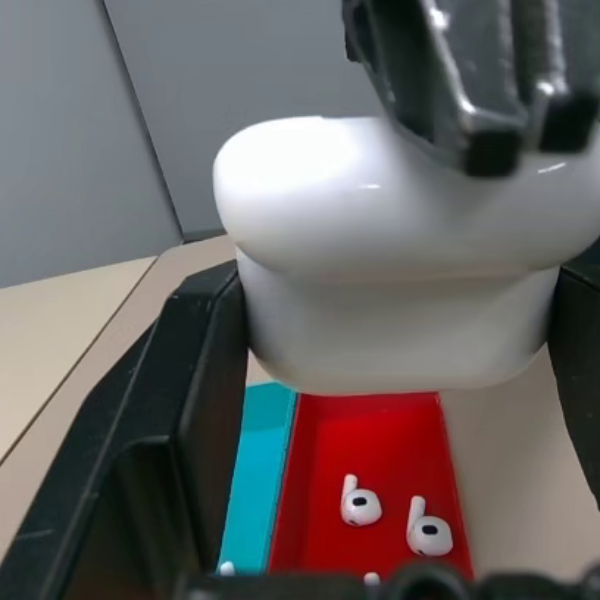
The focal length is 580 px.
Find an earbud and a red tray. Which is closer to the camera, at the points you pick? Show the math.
Earbud: at (430, 533), depth ~ 23.1 cm
Red tray: at (341, 444), depth ~ 29.3 cm
Comparison: 23.1 < 29.3
Closer: earbud
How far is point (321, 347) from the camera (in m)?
0.088
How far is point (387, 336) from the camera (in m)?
0.087
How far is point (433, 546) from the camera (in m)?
0.223
